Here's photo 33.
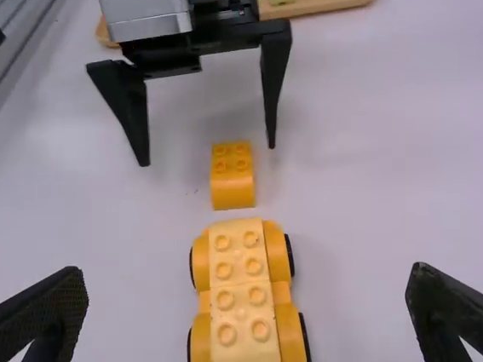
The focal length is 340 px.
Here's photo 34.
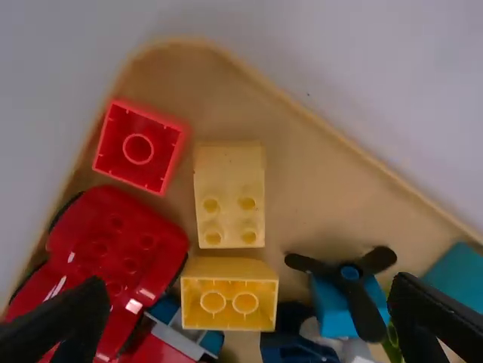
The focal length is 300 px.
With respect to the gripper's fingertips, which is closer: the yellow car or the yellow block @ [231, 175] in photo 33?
yellow car
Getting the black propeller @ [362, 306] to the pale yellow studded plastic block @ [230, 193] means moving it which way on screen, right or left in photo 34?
left
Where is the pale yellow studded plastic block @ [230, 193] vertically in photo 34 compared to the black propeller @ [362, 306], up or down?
up
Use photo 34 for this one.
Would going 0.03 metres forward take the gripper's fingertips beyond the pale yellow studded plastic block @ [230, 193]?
No
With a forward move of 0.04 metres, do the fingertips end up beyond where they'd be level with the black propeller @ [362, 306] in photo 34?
Yes
